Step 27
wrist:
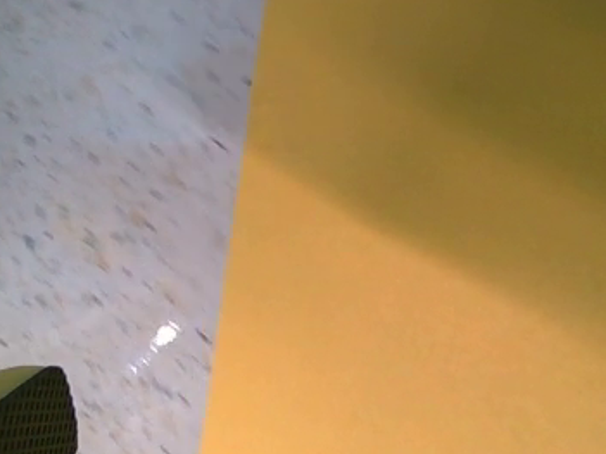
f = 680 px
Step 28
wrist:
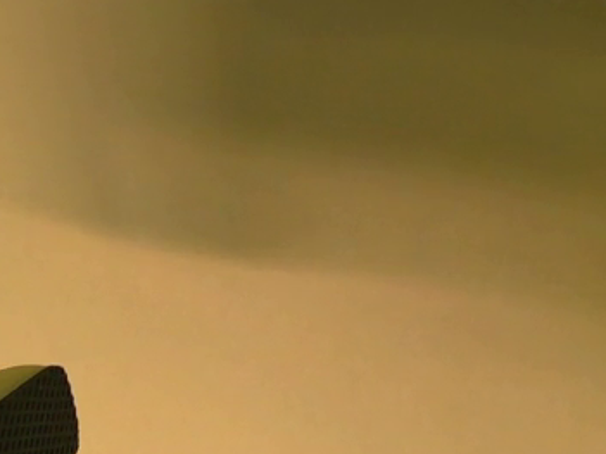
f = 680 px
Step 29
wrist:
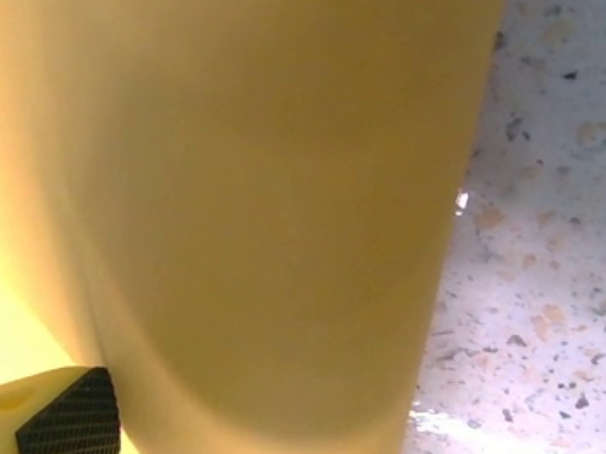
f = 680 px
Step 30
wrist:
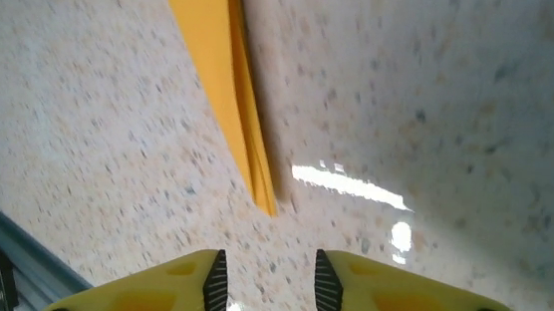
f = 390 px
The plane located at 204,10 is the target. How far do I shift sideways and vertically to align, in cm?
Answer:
left by 2.3 cm and up by 4.7 cm
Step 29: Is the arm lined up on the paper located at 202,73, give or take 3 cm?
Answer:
no
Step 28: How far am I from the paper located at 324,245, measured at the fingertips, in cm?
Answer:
approx. 2.4 cm
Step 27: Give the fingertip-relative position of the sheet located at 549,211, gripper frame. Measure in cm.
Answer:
right by 2.6 cm, up by 2.1 cm and forward by 1.6 cm
